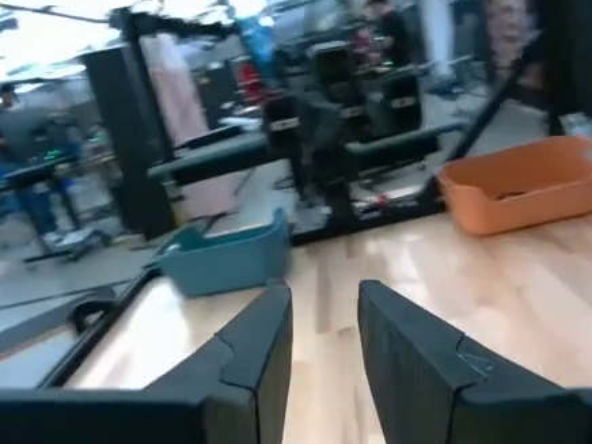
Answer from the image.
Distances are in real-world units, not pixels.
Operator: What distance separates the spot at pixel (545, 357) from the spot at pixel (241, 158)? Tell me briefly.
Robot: Around 86.5 cm, point to point.
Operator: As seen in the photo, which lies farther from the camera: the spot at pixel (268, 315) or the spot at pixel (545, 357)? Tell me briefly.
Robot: The spot at pixel (545, 357), I'd say.
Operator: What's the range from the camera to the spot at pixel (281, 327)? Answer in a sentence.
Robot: The camera is 8.0 cm from the spot at pixel (281, 327).
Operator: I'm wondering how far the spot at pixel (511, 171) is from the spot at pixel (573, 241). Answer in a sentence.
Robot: It's about 19.1 cm.
